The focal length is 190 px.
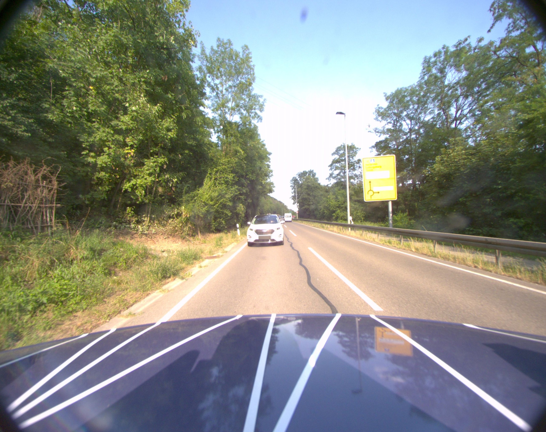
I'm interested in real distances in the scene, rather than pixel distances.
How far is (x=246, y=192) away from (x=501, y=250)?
18724mm

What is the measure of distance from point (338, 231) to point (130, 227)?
14.7m

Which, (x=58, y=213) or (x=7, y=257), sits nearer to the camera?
(x=7, y=257)

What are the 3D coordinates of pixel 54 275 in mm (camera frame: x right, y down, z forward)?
(-4307, 1127, 3766)

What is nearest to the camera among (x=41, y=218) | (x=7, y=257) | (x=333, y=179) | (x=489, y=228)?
(x=7, y=257)

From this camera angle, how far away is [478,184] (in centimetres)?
855

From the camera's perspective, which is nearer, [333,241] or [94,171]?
[94,171]

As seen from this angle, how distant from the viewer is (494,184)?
26.4 feet

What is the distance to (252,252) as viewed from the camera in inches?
364

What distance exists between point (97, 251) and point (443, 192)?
49.1 ft

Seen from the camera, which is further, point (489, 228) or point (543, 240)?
point (489, 228)

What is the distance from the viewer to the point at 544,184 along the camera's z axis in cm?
650

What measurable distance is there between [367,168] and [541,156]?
315 inches

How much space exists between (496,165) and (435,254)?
4.78 metres

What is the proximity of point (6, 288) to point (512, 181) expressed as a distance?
15147 mm

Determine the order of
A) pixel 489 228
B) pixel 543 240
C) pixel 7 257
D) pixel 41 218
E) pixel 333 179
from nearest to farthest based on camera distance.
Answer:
pixel 7 257, pixel 41 218, pixel 543 240, pixel 489 228, pixel 333 179

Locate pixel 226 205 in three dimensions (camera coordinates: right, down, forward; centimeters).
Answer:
(-376, -96, 1507)

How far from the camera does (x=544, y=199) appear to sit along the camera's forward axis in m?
6.36

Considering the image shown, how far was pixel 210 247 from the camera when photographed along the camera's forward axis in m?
9.36

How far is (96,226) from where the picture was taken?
771 centimetres

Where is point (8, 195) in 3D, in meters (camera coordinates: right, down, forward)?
(-5.41, -0.45, 3.90)

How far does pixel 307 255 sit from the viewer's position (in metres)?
7.82

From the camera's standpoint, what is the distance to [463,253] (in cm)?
805
